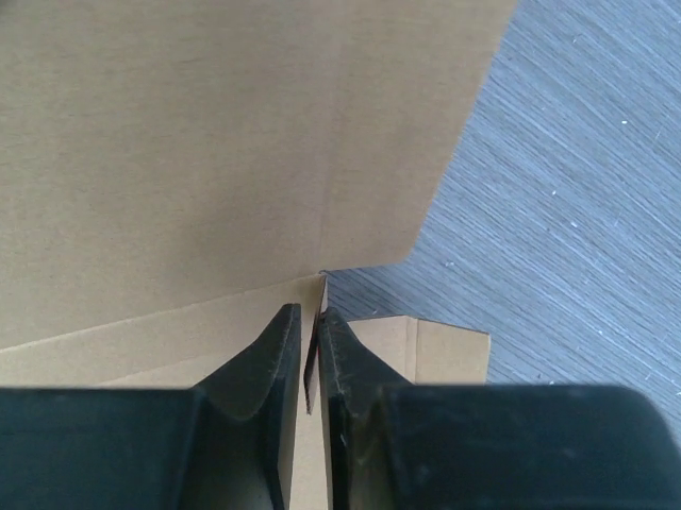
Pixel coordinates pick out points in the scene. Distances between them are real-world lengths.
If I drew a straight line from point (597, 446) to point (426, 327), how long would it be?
Approximately 0.218 m.
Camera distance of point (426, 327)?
Approximately 0.246 m.
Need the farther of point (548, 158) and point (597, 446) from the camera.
Point (548, 158).
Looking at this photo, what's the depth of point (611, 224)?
Approximately 0.268 m.
